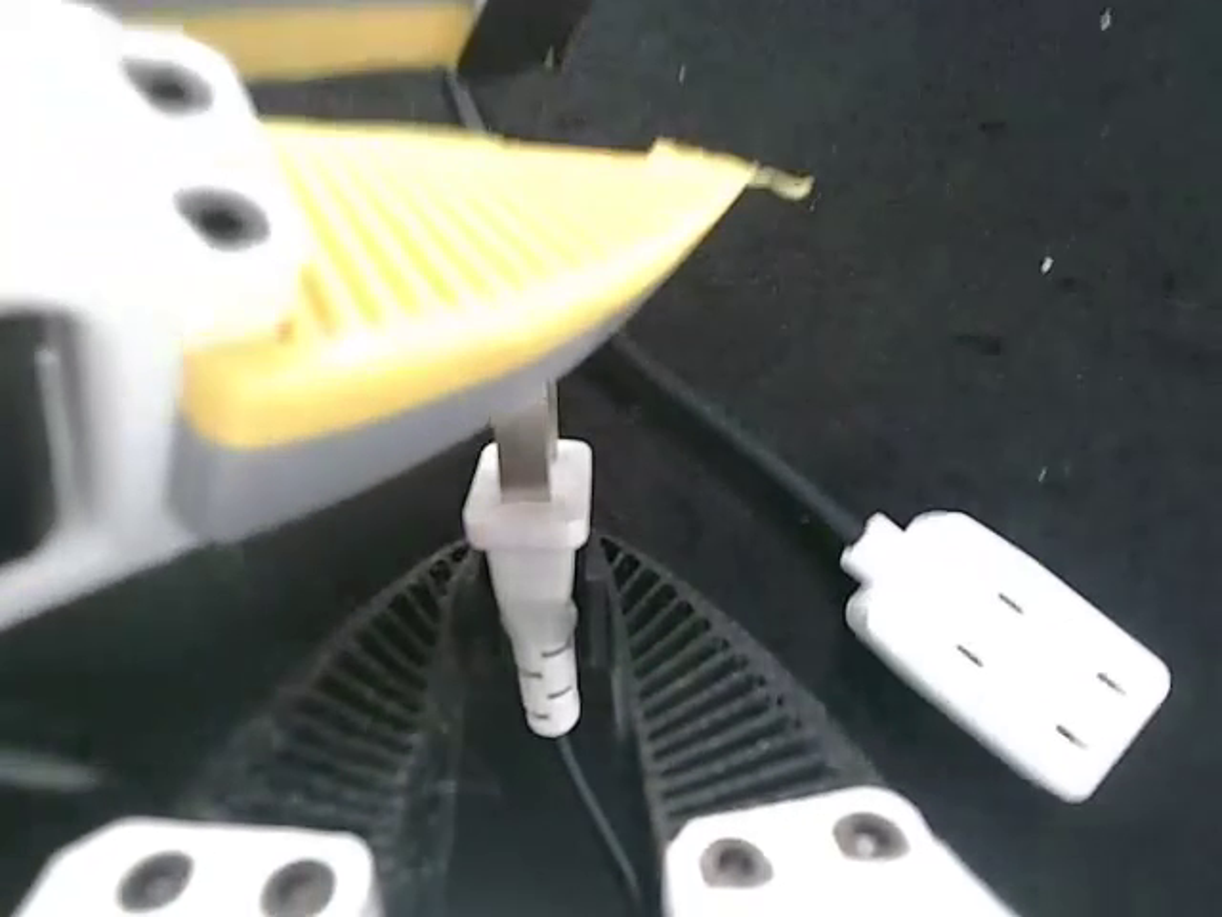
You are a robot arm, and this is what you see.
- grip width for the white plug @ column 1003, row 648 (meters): 0.030
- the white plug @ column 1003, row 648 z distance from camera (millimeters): 149
